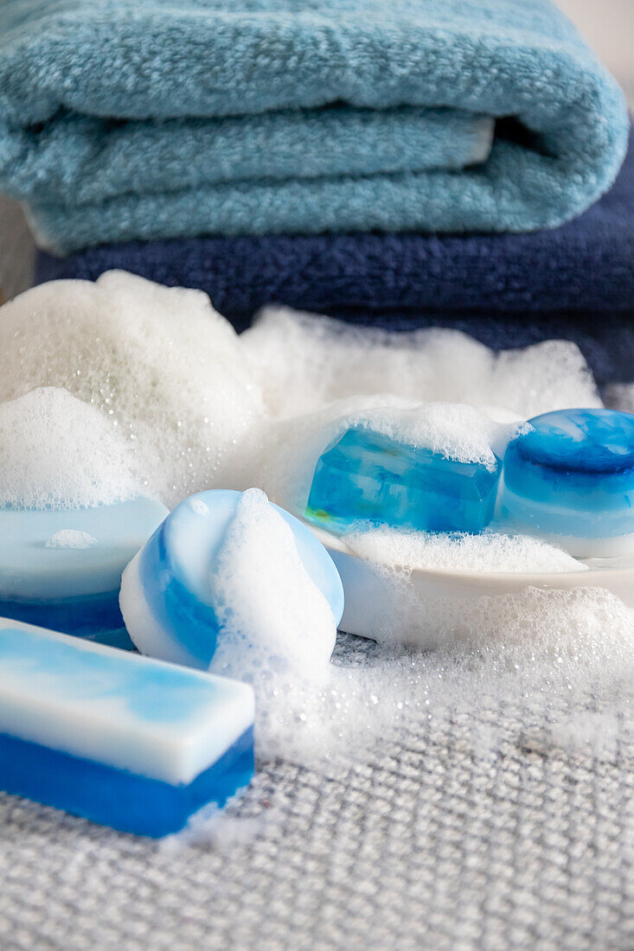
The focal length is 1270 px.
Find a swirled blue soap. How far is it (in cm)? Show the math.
Position in the image: (208, 593)
Endpoints: (121, 590), (340, 578)
Apparent size = sqrt((340 - 121)^2 + (590 - 578)^2) = 219 px
True size ≈ 5.8 cm
Distance = focal length * true size / apparent size = 1270 * 5.8 / 219 = 33.6 cm
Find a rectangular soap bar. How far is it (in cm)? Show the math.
Position in the image: (398, 486)
Endpoints: (312, 481), (495, 495)
Apparent size = sqrt((495 - 312)^2 + (495 - 481)^2) = 184 px
True size ≈ 5.8 cm
Distance = focal length * true size / apparent size = 1270 * 5.8 / 184 = 40.0 cm
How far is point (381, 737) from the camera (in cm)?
33.2
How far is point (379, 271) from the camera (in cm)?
51.7
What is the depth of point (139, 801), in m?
0.29
